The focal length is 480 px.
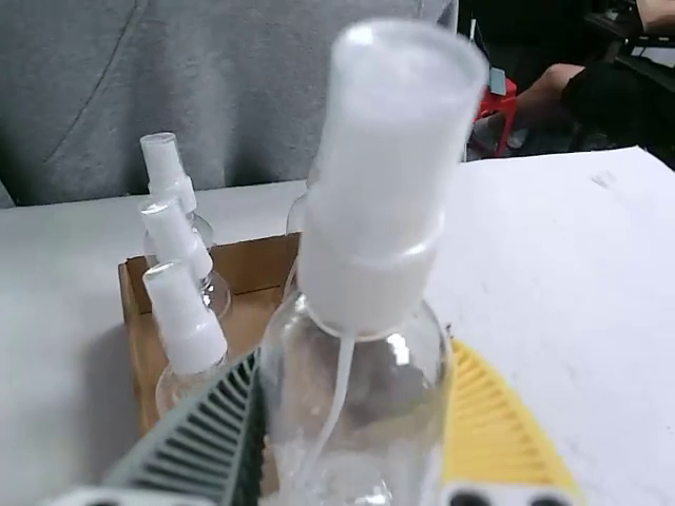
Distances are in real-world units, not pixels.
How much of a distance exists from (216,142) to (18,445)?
29.6 cm

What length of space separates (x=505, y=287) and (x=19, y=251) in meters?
0.40

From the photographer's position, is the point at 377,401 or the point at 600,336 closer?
the point at 377,401

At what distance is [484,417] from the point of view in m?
0.09

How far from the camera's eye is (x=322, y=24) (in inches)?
15.98

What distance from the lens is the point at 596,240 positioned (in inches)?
17.91

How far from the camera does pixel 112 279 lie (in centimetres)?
36.9

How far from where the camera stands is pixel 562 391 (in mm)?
322

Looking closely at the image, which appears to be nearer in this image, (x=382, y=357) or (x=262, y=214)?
(x=382, y=357)

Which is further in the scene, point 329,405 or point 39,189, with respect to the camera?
point 39,189

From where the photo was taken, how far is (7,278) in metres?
0.36

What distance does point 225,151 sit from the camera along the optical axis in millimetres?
468

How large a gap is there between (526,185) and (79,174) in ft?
1.46

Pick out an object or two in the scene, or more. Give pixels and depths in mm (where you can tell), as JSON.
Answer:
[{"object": "clear bottle", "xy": [359, 405]}, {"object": "box", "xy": [248, 265], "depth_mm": 352}]

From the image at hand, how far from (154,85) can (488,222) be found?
1.068ft

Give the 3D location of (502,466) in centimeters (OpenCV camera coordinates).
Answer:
(2.6, 3.5, 7.9)

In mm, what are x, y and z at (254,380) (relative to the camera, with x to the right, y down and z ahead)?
(-19, 27, 102)

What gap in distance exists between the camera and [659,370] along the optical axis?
1.110 feet
